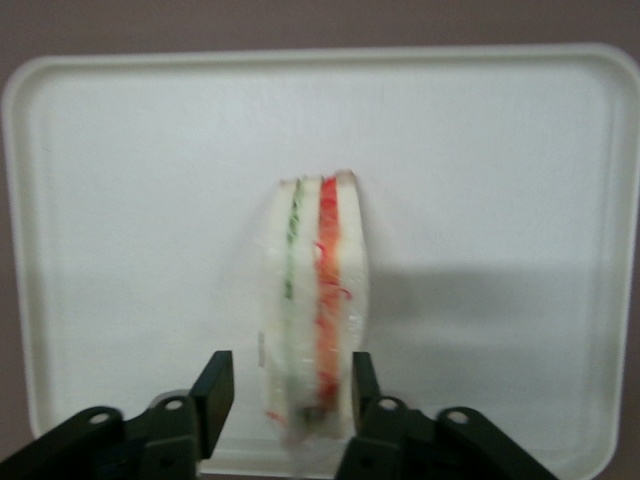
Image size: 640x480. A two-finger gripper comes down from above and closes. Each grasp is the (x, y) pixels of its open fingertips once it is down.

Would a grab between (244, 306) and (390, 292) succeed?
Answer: Yes

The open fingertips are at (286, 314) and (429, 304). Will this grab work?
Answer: No

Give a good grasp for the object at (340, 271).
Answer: [[250, 306], [383, 307]]

